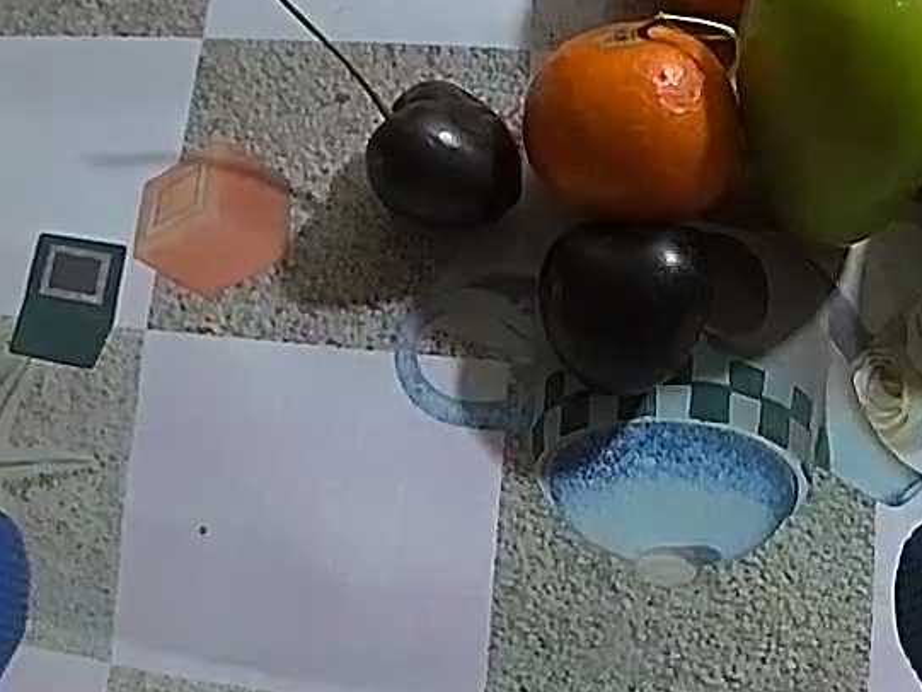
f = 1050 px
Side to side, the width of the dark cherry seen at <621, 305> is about 1 in.
